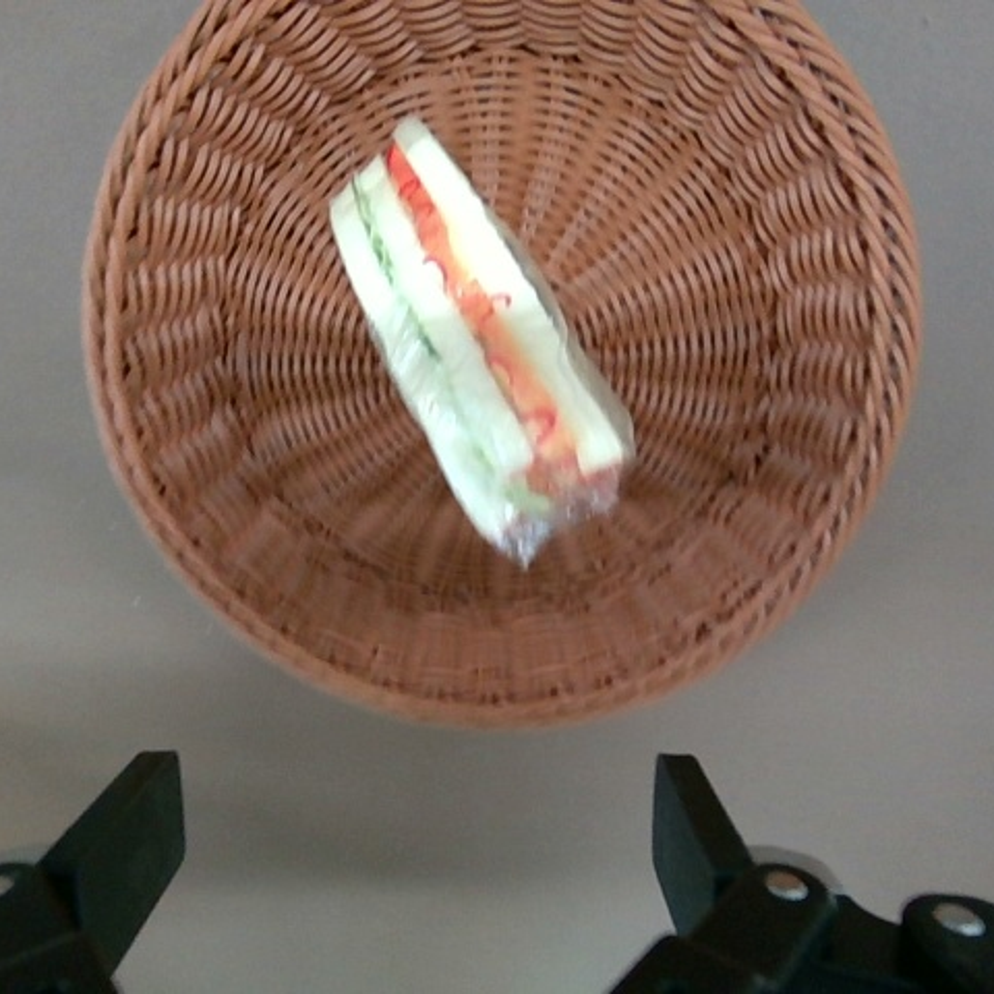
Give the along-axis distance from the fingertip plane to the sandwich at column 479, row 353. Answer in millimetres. The sandwich at column 479, row 353 is 84 millimetres ahead.
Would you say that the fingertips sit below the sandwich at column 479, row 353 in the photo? Yes.
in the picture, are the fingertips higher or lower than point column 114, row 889 In the picture, the fingertips appear higher than point column 114, row 889.
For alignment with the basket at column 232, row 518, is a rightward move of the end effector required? no
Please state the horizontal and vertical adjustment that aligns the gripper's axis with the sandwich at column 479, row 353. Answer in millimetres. It's 11 millimetres right and 84 millimetres up.
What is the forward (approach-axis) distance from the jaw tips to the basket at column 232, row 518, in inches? Roughly 6.8 inches ahead of the tips.
